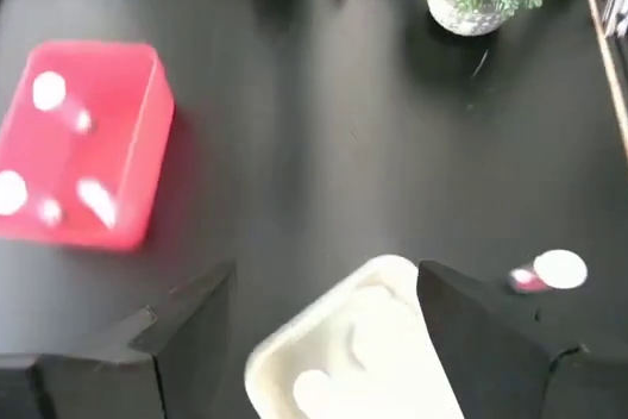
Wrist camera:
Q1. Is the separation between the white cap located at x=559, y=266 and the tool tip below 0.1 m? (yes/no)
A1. No

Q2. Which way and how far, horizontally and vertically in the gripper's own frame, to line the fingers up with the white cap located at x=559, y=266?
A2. Right: 0.175 m, then down: 0.074 m

